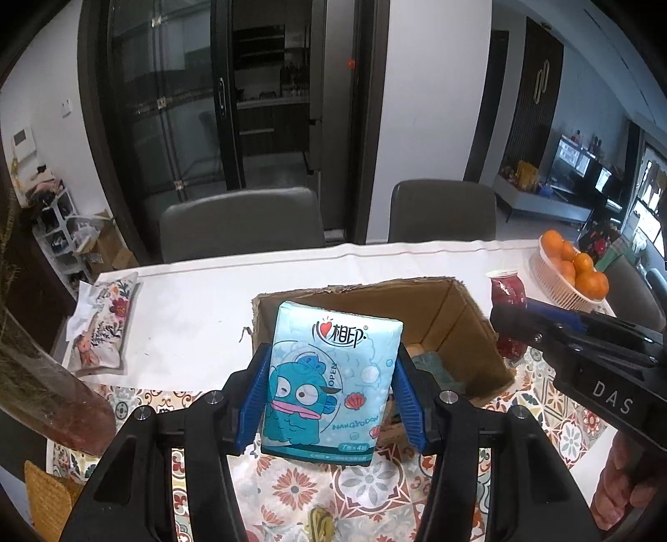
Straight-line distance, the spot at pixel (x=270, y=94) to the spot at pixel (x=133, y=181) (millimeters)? 2276 mm
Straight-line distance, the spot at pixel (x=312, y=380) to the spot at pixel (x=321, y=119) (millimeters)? 1478 mm
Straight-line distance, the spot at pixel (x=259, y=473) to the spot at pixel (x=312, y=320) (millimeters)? 280 mm
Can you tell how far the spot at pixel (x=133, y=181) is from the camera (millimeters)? 1108 mm
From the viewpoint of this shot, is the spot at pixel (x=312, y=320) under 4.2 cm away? No
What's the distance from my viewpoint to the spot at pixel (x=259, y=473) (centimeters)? 24.6 cm
